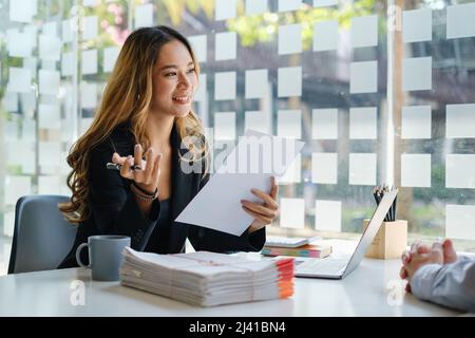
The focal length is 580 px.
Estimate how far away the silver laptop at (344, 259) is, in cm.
157.7
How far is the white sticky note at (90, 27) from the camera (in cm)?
401.6
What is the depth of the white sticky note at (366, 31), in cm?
289.6
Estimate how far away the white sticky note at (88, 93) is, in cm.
403.5
